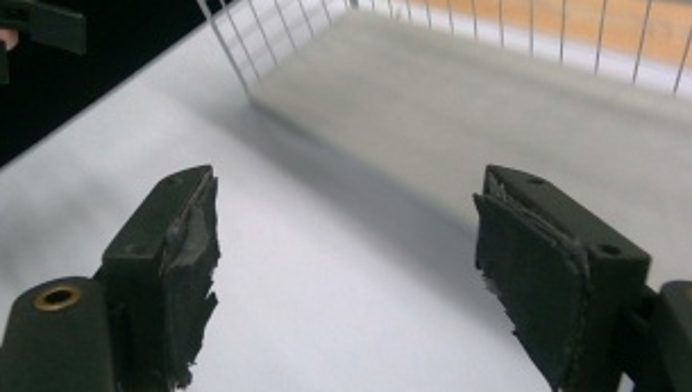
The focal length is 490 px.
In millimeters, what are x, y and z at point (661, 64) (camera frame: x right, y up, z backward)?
(222, 94, -363)

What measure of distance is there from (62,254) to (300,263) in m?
0.225

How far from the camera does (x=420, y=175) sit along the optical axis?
13.81 inches

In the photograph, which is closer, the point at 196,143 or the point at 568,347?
the point at 568,347

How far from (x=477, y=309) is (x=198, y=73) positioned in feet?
1.309

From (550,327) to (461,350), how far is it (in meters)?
0.213

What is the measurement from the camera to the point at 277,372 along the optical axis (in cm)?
30.2

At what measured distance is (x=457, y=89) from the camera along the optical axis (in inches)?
15.37

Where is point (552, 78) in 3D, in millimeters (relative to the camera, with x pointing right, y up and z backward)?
(150, 87, -369)

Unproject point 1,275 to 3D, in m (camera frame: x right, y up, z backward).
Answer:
(-0.307, -0.071, -0.416)

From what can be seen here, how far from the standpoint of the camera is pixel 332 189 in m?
0.383

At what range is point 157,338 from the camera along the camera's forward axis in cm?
6.5

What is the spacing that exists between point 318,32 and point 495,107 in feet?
0.705

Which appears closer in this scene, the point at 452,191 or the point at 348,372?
the point at 348,372

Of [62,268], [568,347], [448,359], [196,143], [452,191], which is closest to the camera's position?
[568,347]

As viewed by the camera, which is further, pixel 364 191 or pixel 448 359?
pixel 364 191

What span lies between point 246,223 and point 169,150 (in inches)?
5.51

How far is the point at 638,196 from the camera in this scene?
29.5 cm

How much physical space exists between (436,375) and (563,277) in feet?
0.718

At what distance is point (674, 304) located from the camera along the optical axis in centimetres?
6.9

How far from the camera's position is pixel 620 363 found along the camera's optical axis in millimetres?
78

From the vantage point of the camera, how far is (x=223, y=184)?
0.418m

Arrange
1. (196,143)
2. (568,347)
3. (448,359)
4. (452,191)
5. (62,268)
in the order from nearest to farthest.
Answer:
(568,347)
(448,359)
(452,191)
(62,268)
(196,143)
